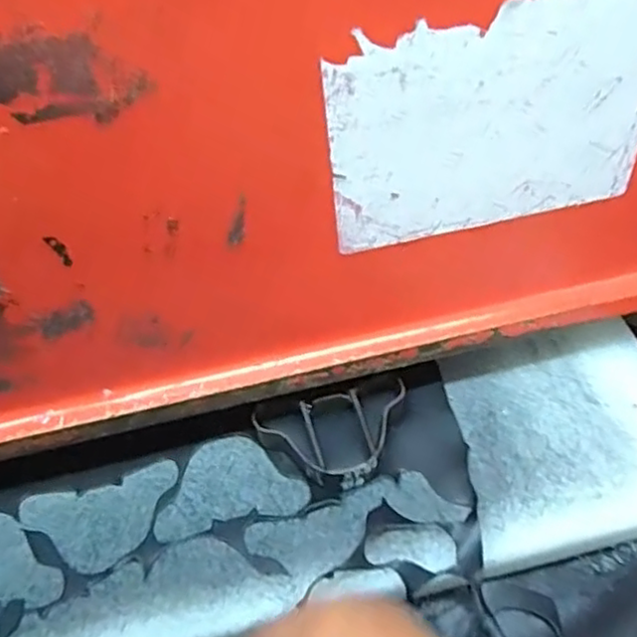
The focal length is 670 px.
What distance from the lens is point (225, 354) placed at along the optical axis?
1.949ft

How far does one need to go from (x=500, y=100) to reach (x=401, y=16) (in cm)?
9.8

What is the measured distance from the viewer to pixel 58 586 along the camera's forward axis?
54.8 cm

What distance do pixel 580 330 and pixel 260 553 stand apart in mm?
396

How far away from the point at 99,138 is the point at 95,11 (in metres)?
0.07

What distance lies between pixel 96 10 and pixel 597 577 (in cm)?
54.5

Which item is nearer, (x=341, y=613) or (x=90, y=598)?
(x=341, y=613)

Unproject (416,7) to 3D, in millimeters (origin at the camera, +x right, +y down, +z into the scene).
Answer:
(63, -182, 431)

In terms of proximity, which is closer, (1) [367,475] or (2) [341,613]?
(2) [341,613]

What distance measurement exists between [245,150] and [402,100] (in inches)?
4.33

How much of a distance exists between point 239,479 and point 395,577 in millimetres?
169

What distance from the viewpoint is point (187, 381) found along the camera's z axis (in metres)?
0.59

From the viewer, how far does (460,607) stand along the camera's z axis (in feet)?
1.75

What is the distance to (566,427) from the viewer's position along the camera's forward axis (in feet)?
2.01

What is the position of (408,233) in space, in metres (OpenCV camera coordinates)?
(0.076, -0.063, 0.545)

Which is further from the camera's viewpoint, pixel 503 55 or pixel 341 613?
pixel 503 55

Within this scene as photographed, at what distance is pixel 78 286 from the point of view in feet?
1.68

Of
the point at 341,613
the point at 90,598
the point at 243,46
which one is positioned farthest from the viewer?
the point at 90,598

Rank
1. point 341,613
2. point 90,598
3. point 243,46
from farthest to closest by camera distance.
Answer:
point 90,598 → point 243,46 → point 341,613

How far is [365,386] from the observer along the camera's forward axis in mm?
635

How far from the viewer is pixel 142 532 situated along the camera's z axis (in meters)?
0.57

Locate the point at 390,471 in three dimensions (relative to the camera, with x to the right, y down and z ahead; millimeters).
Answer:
(68, 143, 593)

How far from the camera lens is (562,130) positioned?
51.0 centimetres
